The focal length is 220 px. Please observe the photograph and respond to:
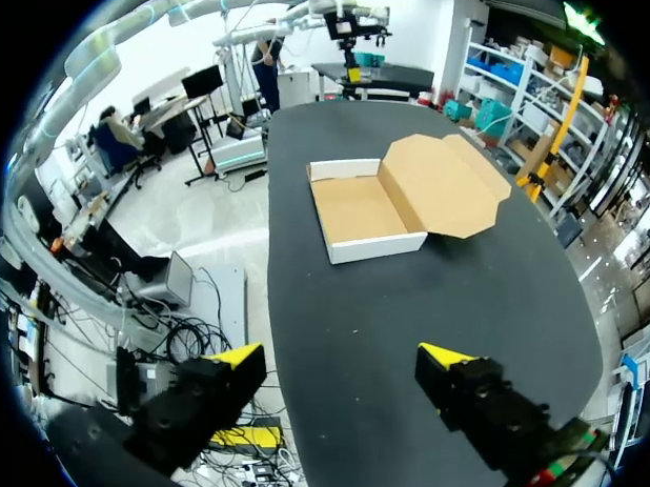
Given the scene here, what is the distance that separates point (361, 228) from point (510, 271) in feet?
0.961

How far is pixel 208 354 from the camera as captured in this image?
80.3cm

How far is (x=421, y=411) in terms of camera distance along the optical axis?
0.187 metres

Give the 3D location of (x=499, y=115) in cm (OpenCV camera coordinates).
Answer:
(200.6, -160.6, 166.3)

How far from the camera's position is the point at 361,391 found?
21.1cm

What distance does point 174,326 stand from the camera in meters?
0.849

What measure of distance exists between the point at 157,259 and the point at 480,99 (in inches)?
155.60

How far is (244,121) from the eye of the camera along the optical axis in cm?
162.0

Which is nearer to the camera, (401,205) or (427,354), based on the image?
(427,354)

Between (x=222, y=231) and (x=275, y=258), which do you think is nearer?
(x=275, y=258)

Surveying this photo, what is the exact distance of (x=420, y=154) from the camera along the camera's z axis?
37.2 centimetres

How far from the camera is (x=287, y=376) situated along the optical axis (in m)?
0.226

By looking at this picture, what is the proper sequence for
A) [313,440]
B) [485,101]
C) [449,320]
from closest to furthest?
[313,440], [449,320], [485,101]

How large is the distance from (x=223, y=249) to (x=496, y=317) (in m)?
1.381

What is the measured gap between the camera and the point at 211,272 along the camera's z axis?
1078 mm

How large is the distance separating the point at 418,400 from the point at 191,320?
3.462ft

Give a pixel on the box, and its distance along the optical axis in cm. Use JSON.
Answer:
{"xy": [365, 208], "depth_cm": 37.8}

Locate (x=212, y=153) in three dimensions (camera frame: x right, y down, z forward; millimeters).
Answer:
(-917, -752, 1529)
